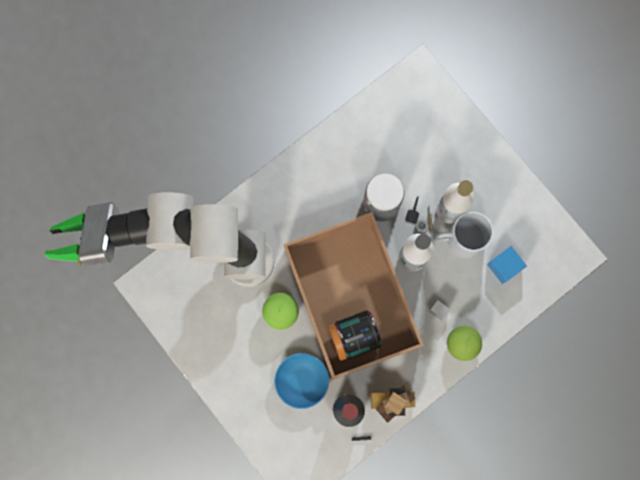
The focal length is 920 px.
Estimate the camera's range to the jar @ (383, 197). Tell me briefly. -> Maybe 1.90 metres.
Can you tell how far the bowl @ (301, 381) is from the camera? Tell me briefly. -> 1.97 metres, roughly.
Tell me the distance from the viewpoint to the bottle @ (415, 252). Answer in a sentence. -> The camera is 1.84 metres from the bottle @ (415, 252).
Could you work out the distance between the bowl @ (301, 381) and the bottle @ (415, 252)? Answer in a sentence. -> The distance is about 0.38 metres.
